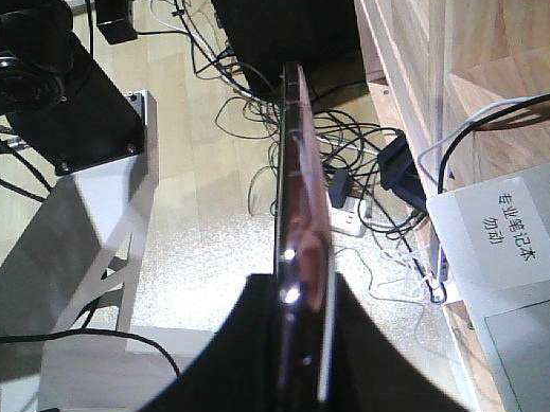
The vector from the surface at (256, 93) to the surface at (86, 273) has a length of 110 cm.
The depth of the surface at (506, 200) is 38 cm.
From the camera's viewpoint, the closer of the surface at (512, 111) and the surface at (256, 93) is the surface at (512, 111).
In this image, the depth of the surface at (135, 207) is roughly 54 cm.
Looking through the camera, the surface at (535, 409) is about 31 cm away.
